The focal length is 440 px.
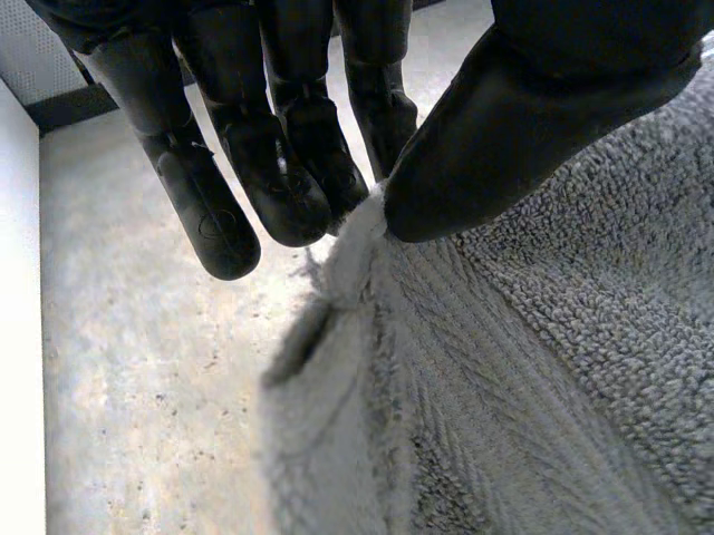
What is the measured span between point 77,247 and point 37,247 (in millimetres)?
70

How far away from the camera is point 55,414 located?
585 mm

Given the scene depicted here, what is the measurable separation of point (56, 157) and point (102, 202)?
23.5 cm

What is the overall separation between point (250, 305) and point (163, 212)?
0.299 m

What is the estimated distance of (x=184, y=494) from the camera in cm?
50.3

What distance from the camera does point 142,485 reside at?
1.688 feet

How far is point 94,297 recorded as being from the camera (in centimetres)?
70.5

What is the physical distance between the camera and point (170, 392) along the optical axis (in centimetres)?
58.5

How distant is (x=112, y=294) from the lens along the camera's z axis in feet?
2.310

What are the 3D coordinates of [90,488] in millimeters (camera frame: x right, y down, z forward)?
(-321, 262, 521)

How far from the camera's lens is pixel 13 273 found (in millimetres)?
681

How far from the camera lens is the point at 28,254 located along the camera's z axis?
29.10 inches

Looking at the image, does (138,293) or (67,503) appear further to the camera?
(138,293)

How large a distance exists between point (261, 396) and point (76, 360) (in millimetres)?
295

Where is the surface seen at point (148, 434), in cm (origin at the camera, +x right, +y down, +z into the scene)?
(-26.6, 20.8, 55.3)

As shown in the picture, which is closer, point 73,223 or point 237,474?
point 237,474
